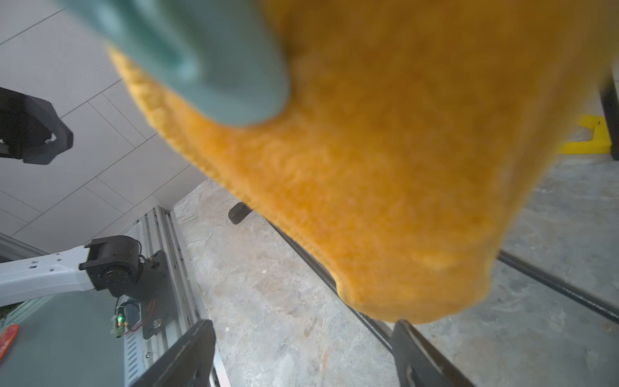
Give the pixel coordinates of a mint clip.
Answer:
(200, 60)

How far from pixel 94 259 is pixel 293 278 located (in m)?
0.363

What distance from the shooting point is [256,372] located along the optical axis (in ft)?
1.094

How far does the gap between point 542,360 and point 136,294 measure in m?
0.647

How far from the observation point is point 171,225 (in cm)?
64.8

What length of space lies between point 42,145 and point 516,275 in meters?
0.588

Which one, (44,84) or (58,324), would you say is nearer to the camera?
(44,84)

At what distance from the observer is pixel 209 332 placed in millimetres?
87

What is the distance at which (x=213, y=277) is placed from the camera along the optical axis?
1.544 feet

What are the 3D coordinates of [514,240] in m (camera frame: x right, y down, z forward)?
(0.312, 0.048, 0.314)

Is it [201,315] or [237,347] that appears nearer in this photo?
[237,347]

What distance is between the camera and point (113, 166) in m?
0.620

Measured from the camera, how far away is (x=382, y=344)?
0.298 meters

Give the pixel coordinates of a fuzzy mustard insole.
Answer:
[386, 168]

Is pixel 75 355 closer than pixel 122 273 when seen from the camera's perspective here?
No

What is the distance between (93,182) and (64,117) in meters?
0.165

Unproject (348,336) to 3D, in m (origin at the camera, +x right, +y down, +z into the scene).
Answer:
(0.071, 0.180, 0.318)

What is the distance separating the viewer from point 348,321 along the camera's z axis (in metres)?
0.330

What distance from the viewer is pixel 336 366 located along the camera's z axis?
0.994ft
